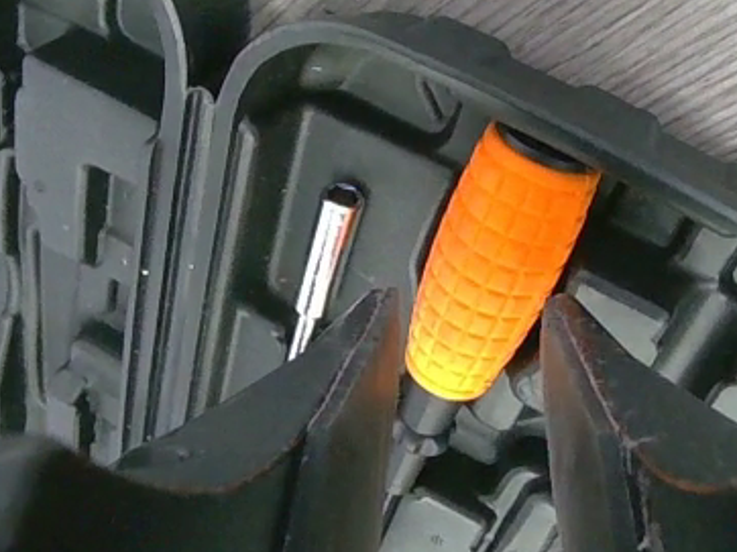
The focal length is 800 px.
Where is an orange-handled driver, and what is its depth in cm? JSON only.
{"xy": [495, 251], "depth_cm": 15.2}
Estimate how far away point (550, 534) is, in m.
0.197
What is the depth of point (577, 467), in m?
0.092
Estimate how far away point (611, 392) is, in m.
0.095
